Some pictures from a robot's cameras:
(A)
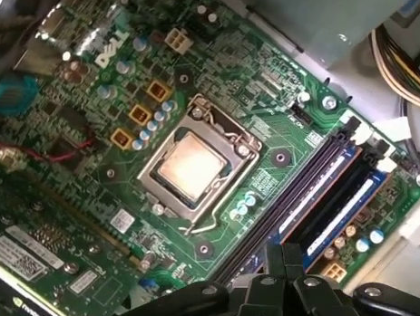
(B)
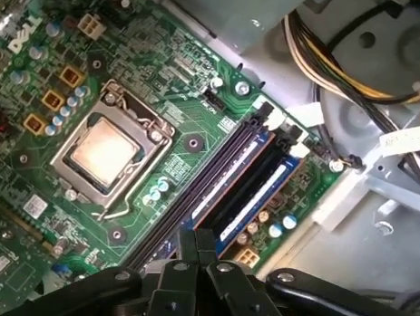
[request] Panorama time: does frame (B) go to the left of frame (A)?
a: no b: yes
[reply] a
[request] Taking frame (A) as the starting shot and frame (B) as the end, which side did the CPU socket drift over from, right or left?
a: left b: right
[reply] b
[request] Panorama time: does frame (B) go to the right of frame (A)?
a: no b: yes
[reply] b
